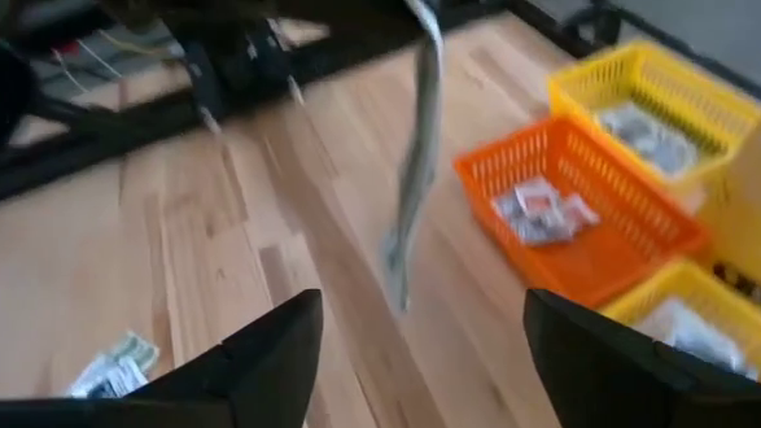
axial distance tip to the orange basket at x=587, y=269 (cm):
20.3
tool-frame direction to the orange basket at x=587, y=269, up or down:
down
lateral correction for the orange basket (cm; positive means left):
-14.6
